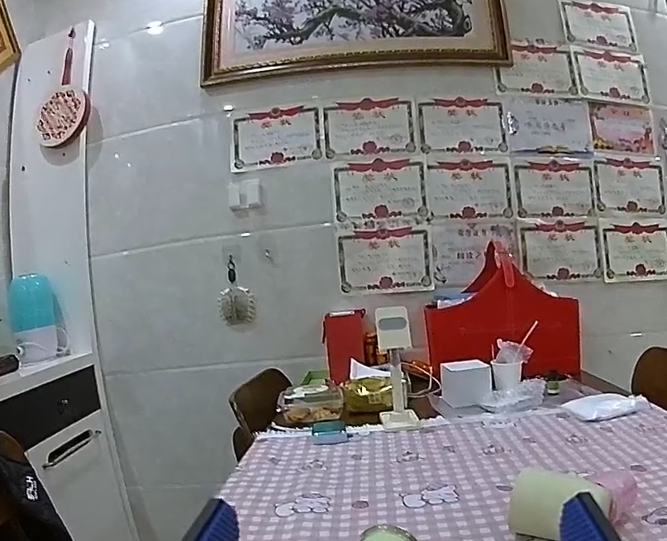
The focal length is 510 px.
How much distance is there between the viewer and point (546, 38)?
1.477 metres

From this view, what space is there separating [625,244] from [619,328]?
0.276 meters

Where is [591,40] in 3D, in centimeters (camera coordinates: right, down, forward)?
(83.2, -83.4, 146.4)

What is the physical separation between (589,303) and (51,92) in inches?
77.46

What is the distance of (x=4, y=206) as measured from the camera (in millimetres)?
1583

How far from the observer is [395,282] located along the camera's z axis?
1.505 metres

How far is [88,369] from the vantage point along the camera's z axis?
1.526m

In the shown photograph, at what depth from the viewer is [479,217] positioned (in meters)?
1.487

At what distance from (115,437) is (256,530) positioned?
121.6cm

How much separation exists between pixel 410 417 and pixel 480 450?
224 mm

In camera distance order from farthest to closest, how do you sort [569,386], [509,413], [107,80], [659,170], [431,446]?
[107,80], [659,170], [569,386], [509,413], [431,446]

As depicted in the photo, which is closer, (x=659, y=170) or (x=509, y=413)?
(x=509, y=413)

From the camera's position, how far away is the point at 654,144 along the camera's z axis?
1.440 meters

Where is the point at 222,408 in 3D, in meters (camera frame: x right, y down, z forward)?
(-0.357, 0.423, 1.545)

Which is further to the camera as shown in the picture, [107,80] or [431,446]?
[107,80]

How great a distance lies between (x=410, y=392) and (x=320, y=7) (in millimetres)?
1244

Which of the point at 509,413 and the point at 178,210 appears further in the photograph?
the point at 178,210

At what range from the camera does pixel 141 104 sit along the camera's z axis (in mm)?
1588

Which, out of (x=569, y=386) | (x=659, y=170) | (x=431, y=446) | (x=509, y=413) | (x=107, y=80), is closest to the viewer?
(x=431, y=446)

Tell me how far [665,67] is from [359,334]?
1.435 meters

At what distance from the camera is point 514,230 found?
147.6 cm

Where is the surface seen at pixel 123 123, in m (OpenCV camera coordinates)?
(-0.716, -0.523, 1.592)

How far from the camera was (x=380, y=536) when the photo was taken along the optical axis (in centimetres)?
42.4
